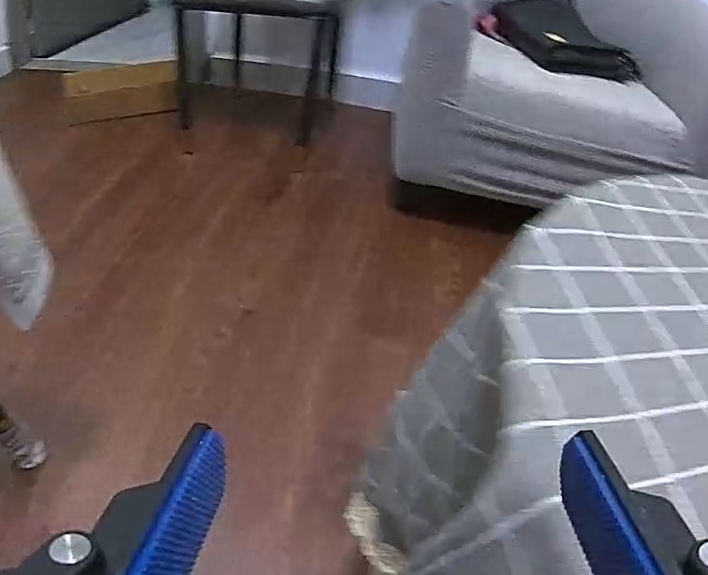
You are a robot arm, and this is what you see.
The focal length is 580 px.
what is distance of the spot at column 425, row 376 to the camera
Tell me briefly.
36.8 centimeters from the camera.

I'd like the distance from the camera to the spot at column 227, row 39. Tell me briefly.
Roughly 167.8 centimeters from the viewpoint.

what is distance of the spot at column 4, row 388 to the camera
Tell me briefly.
Maybe 79.2 centimeters.

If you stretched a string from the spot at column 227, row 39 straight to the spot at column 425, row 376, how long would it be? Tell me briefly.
approx 162.2 centimeters

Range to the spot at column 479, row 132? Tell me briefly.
Roughly 107.0 centimeters from the viewpoint.

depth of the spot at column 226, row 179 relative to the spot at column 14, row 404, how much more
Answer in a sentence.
It's 54.2 centimeters farther away.

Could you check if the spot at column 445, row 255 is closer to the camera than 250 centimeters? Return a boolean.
True

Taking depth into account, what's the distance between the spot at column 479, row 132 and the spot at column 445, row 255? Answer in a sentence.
That's roughly 26.1 centimeters.

